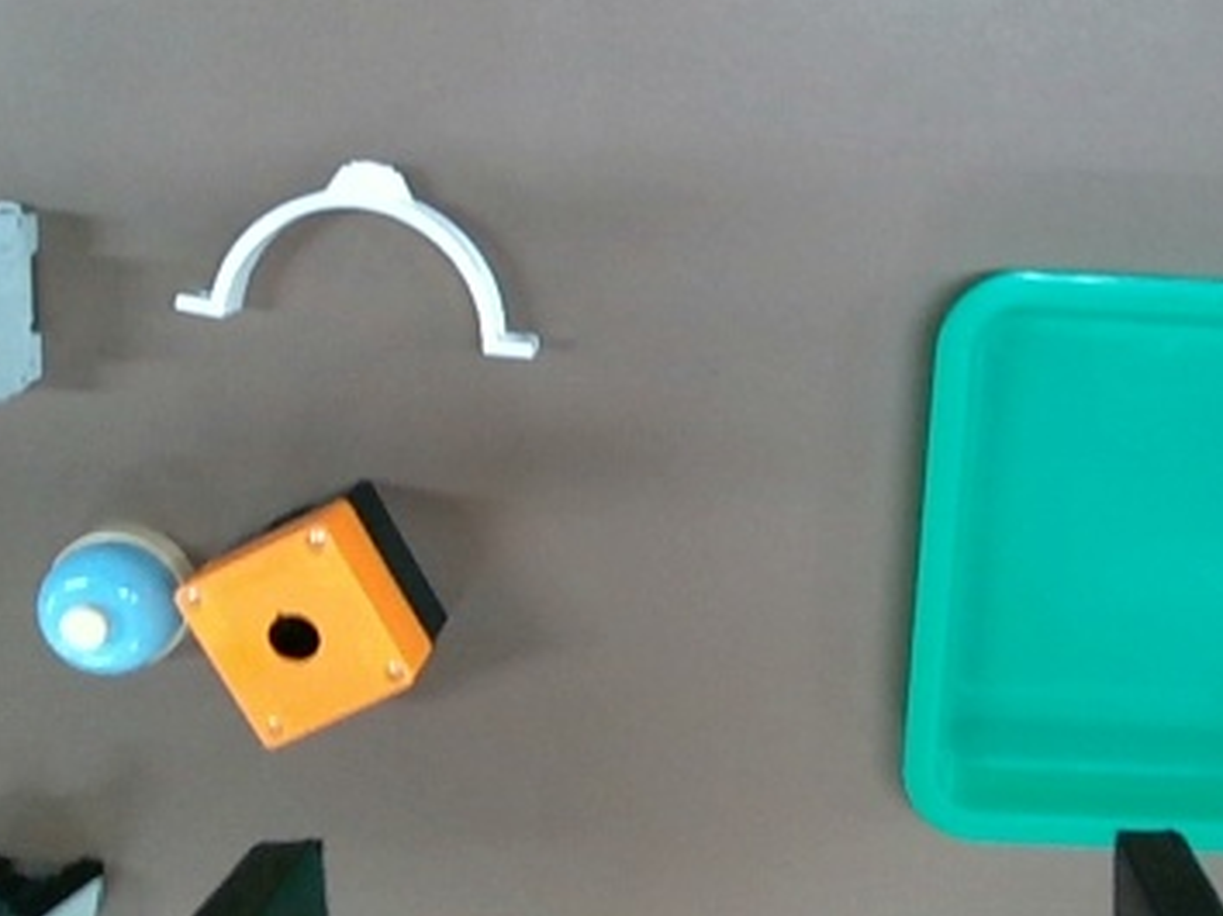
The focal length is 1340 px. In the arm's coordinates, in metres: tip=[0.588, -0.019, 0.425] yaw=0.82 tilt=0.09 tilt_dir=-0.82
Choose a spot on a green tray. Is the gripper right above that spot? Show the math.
Green tray: pixel (958, 575)
Spot straight below the gripper: (780, 309)
Offset right in the image ≈ 0.076 m
Offset up in the image ≈ -0.114 m
Image right, in the arm's axes = (cos(yaw), sin(yaw)) = (cos(0.82), sin(0.82)) = (0.682, 0.731)
Image up, in the arm's axes = (-sin(yaw), cos(yaw)) = (-0.731, 0.682)
Move = offset right × image right + offset up × image up = 0.076 × (0.682, 0.731) + (-0.114) × (-0.731, 0.682) = (0.135, -0.022) m
Target = tip + move = (0.588, -0.019) + (0.135, -0.022) = (0.723, -0.041) m
Distance to move = √(0.135² + (-0.022)²) = 0.137 m
Lined up (within 0.02 m)? 0.137 ≥ 0.02, so no
